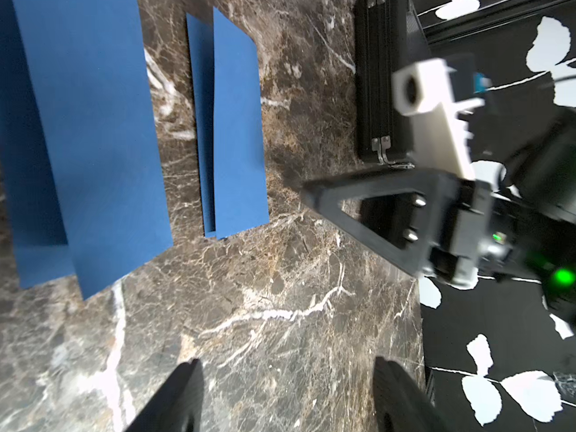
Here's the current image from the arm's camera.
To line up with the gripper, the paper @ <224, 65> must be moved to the right in this image.
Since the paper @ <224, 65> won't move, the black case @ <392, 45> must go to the left in the image to meet it.
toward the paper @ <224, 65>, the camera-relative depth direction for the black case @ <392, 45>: closer
